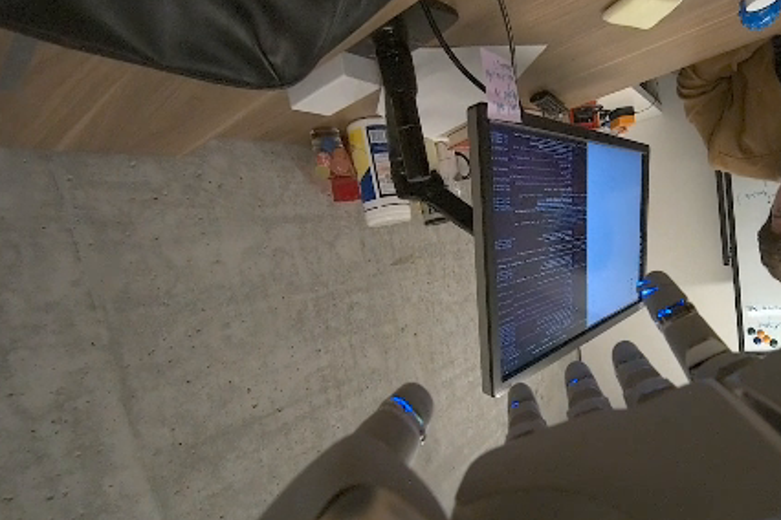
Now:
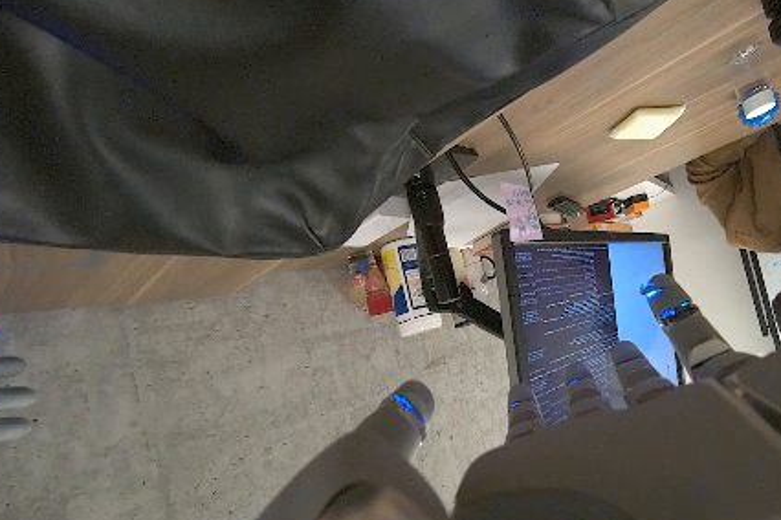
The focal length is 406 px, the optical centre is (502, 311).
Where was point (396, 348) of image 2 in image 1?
[362, 240]
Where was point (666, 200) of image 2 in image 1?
[652, 118]
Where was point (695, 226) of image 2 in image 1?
[678, 145]
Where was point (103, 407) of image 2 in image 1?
[38, 261]
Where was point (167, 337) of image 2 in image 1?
[107, 195]
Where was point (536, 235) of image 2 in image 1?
[514, 116]
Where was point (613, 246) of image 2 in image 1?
[591, 145]
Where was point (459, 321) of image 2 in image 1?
[429, 217]
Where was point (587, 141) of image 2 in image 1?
[578, 21]
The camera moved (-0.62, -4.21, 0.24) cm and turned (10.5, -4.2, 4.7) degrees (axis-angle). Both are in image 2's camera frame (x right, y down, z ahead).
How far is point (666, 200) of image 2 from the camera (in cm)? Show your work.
Same point in image 1: (652, 118)
Lens distortion: small, but non-square pixels can throw off triangulation
Estimated depth ≈ 206.3 cm
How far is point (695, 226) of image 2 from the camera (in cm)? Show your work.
Same point in image 1: (678, 145)
Lens distortion: small, but non-square pixels can throw off triangulation
Estimated depth ≈ 196.6 cm
